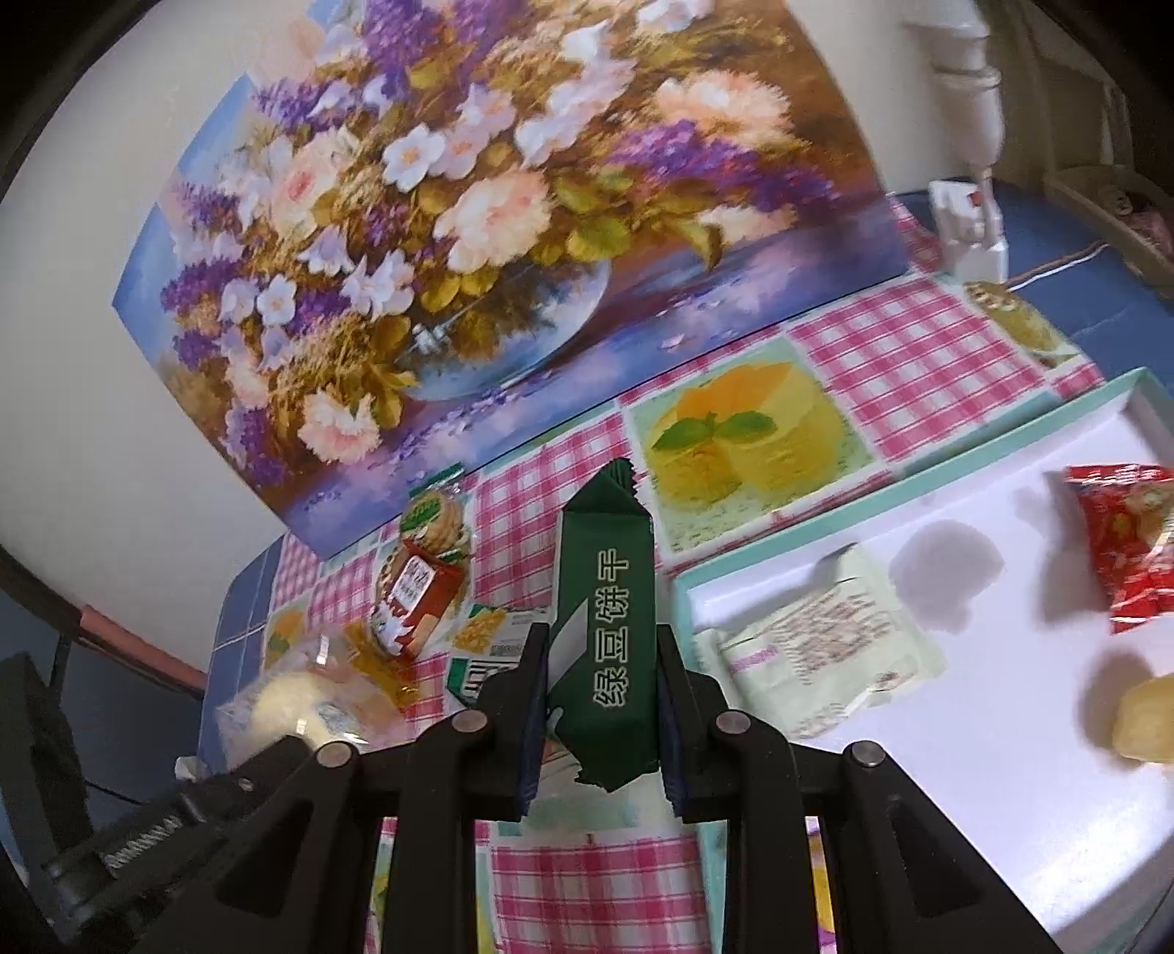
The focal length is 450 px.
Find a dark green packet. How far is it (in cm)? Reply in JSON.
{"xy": [605, 588], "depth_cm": 10.9}
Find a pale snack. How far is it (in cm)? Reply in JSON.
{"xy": [845, 647], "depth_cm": 14.2}
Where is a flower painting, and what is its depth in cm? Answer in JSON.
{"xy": [446, 227], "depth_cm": 22.7}
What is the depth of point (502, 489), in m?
0.320
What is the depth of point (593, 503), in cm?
12.1
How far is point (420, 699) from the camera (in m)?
0.262
